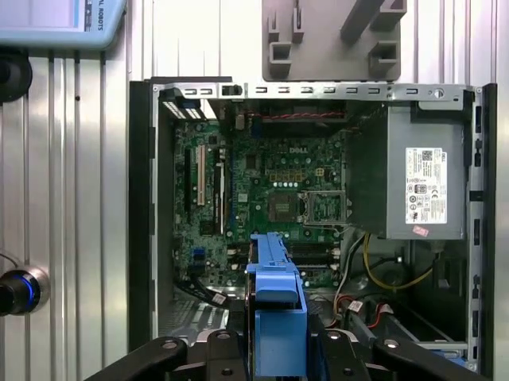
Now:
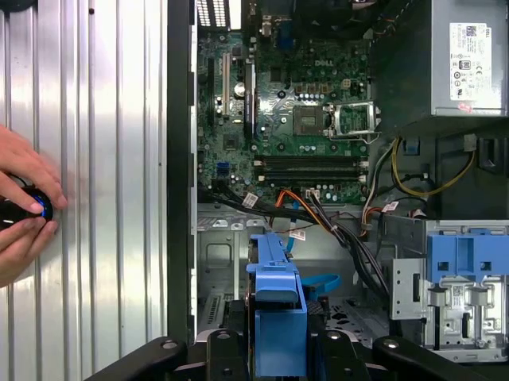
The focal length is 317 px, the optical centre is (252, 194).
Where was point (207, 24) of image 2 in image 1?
[183, 117]
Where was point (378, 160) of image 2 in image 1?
[351, 245]
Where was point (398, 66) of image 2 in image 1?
[364, 168]
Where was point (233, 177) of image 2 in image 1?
[208, 263]
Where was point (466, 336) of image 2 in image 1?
out of view
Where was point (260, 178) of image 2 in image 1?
[233, 266]
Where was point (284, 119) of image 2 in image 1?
[258, 206]
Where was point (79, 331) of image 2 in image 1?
out of view
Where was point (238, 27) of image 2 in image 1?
[214, 117]
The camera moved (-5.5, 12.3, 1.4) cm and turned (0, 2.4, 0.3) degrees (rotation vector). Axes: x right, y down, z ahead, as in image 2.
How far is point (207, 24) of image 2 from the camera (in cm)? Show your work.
Same point in image 1: (183, 117)
Lens distortion: small
Without the rotation = (183, 117) rotated by (0, -2.4, -0.3) degrees = (169, 117)
Parallax in y = 117 - 24 = 93 px
Pixels from centre = 117 - 194 = -77 px
Depth = (focal length × move down - pixels from centre × move ahead) / parallax = (317 × 12.3 - (-77) × 1.4) / 93 = (3899.1 - (-107.8)) / 93 = 4006.9 / 93 = 43.1 cm
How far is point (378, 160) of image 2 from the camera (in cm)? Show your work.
Same point in image 1: (351, 245)
Lens distortion: small
Without the rotation = (351, 245) rotated by (0, -2.4, -0.3) degrees = (337, 244)
Parallax in y = 244 - 160 = 84 px
Pixels from centre = 244 - 194 = 50 px
Depth = (focal length × move down - pixels from centre × move ahead) / parallax = (317 × 12.3 - 50 × 1.4) / 84 = (3899.1 - 70) / 84 = 3829.1 / 84 = 45.6 cm
